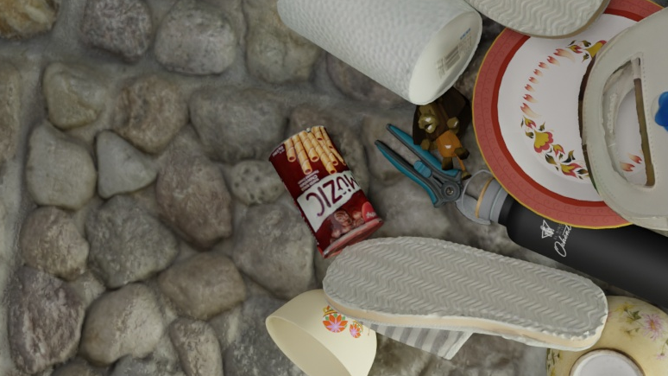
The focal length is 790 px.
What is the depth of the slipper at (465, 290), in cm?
75.7
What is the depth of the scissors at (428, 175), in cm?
81.5
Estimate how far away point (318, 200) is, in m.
0.786
